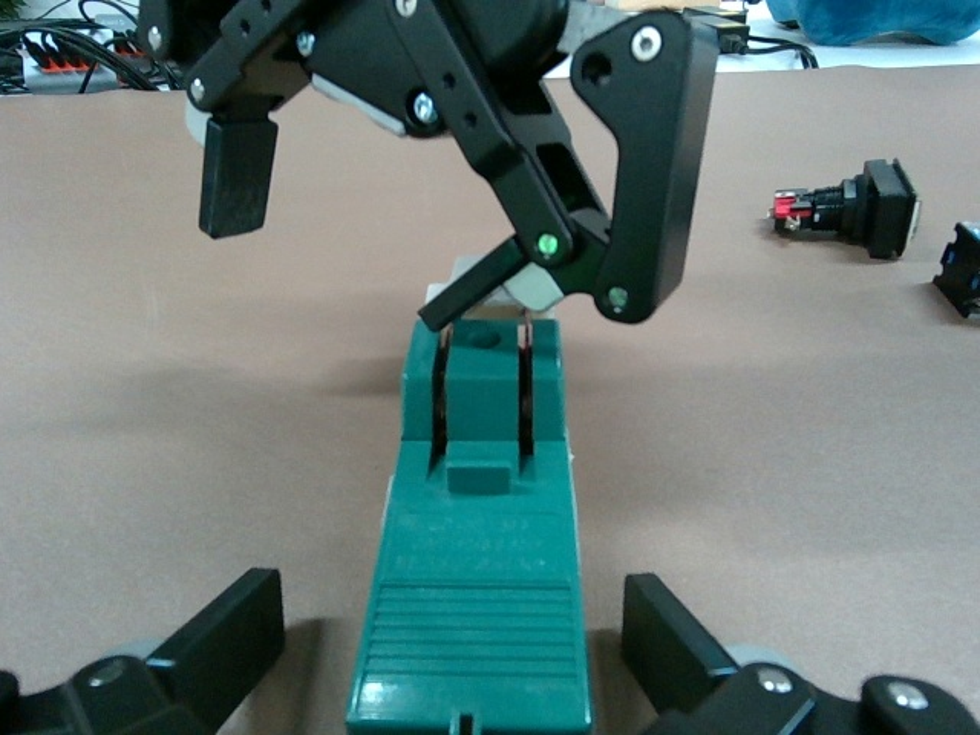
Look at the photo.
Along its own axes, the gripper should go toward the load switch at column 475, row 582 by 0.007 m to the right and 0.024 m up.
